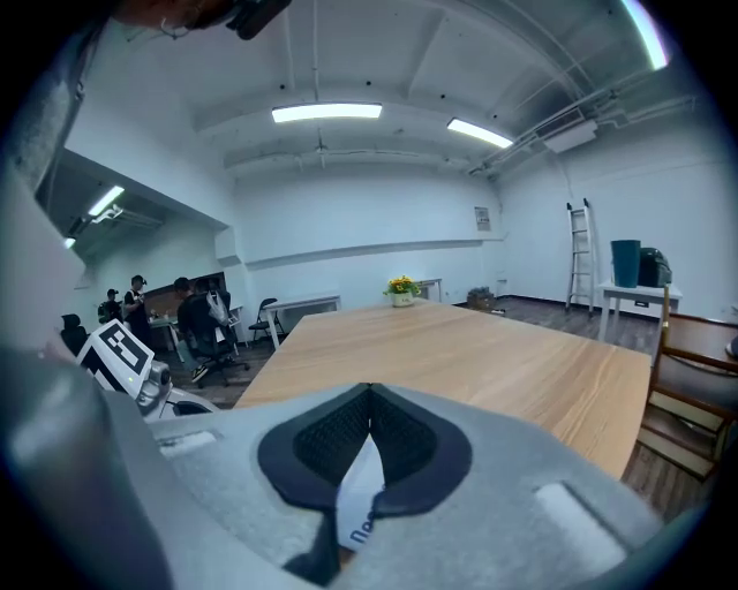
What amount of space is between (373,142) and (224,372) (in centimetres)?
405.8

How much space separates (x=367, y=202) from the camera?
2.843 metres

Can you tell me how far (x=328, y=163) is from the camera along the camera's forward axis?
8.502 ft

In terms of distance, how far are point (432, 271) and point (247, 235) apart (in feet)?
11.397

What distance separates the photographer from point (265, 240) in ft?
8.513

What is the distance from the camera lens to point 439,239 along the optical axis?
3.190 m

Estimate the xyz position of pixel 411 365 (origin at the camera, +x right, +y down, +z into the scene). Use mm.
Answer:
(84, 151, 356)

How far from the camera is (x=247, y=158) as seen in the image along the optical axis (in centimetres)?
198.8

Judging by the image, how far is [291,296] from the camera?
286.7 centimetres

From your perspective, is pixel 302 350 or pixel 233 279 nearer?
pixel 302 350

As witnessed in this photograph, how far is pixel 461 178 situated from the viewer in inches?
123.62

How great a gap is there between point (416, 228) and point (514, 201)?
247.0cm

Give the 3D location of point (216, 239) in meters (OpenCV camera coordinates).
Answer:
(-2.592, -0.949, 2.235)

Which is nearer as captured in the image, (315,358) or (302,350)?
(315,358)

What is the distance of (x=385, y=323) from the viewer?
70.3 centimetres

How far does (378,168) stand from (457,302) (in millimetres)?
3085

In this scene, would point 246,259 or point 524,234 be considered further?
point 524,234
